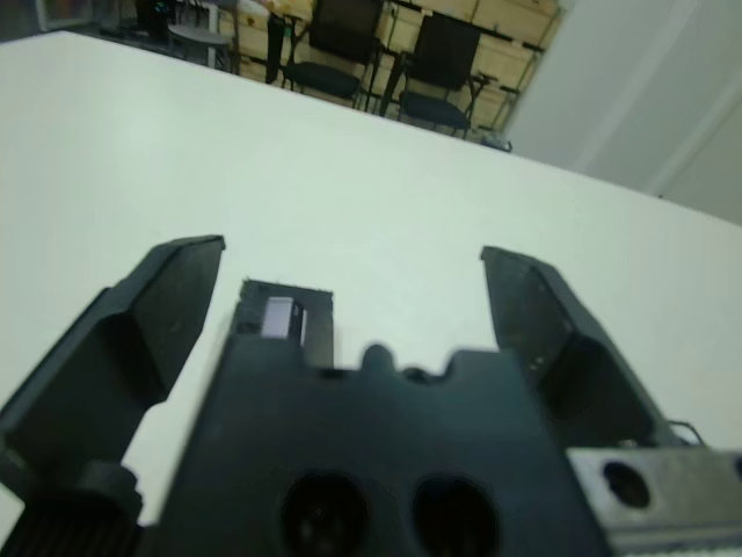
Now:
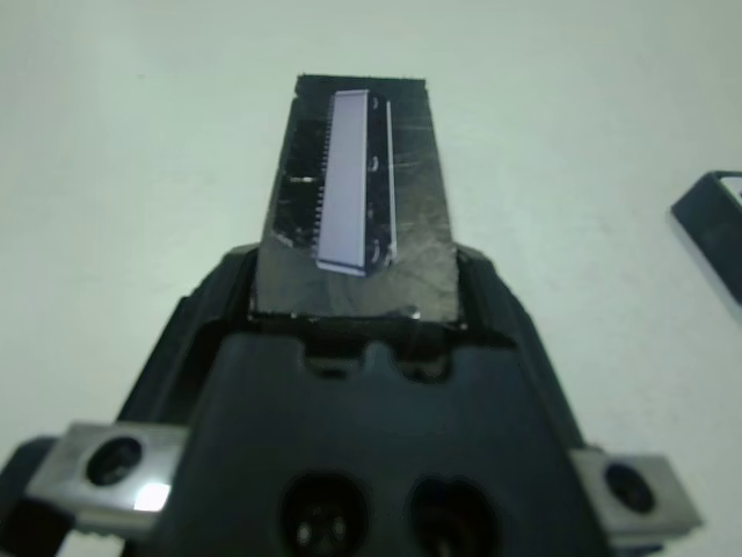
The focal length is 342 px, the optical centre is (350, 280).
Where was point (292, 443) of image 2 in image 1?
on the gripper
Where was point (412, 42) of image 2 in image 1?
[362, 242]
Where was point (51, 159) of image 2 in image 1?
[55, 297]
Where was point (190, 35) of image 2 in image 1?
[198, 205]
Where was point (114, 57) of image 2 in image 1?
[132, 212]
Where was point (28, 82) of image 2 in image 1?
[54, 219]
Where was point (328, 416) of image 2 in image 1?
on the gripper
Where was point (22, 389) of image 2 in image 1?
out of view
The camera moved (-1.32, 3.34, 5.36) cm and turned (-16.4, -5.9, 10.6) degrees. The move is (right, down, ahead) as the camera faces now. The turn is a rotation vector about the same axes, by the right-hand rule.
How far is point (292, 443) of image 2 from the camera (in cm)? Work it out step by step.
Same point in image 1: it moves with the camera, so can't triangulate
Depth by eye ≈ 4.4 cm
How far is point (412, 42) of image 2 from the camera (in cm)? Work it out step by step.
Same point in image 1: (362, 242)
Lens distortion: small
Without the rotation = (362, 242) rotated by (16.4, 5.9, -10.6) degrees = (382, 131)
Parallax in y = 131 - 42 = 89 px
Pixels from centre = 131 - 280 = -149 px
Depth = (focal length · move down - pixels from centre · move ahead) / parallax = (342 · 3.34 - (-149) · 5.36) / 89 = (1142.28 - (-798.64)) / 89 = 1940.92 / 89 = 21.8 cm
